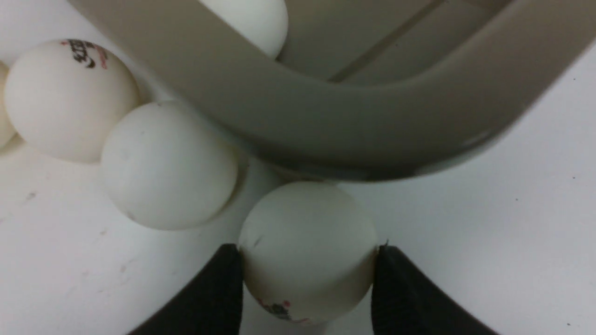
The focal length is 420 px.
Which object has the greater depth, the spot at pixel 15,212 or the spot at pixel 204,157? spot at pixel 15,212
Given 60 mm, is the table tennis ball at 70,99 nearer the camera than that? Nope.
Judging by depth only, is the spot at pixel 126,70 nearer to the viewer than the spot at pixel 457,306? Nope.
